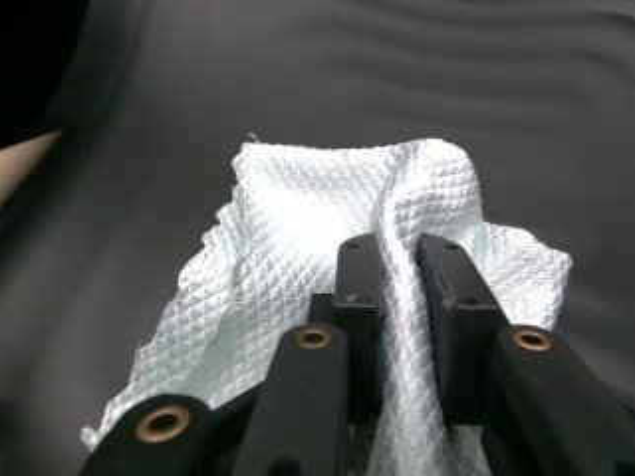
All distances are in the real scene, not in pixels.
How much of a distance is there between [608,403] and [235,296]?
7.9 centimetres

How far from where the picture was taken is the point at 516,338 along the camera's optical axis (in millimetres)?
65

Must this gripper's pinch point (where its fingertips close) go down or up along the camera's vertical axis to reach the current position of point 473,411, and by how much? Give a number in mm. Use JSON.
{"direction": "down", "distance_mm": 24}

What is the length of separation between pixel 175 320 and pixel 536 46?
0.218 m

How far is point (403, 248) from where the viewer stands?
9.5 centimetres

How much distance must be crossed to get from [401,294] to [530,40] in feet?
0.642

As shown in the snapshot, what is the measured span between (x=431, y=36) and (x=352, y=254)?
177mm

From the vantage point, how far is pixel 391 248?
0.094 meters

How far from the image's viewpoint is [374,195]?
121mm

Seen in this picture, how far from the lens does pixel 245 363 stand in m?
0.096

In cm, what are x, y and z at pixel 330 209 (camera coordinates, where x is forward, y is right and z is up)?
(12.5, 0.4, 0.8)

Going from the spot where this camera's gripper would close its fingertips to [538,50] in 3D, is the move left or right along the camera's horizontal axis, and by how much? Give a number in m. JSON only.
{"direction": "right", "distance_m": 0.096}

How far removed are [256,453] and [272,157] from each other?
106 mm

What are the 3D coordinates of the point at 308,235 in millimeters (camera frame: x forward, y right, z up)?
(119, -2, 1)

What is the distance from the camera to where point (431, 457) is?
0.232ft

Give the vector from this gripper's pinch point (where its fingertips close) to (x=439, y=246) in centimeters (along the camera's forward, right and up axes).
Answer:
(-2.0, 0.8, 0.5)

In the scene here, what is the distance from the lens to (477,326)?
6.9 centimetres

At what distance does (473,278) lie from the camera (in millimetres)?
78

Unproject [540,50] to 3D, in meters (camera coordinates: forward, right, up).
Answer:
(0.213, 0.116, 0.097)

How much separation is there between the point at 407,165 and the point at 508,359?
0.064 m

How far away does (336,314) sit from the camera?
73 millimetres

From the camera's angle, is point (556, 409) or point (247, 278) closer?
point (556, 409)

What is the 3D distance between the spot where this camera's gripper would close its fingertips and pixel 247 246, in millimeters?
38

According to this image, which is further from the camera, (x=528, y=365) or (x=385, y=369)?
(x=385, y=369)

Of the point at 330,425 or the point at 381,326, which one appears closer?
the point at 330,425

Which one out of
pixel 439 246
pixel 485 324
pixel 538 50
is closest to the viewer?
pixel 485 324

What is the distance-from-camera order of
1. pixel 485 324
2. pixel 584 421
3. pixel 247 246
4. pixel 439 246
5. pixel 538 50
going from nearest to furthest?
pixel 584 421
pixel 485 324
pixel 439 246
pixel 247 246
pixel 538 50
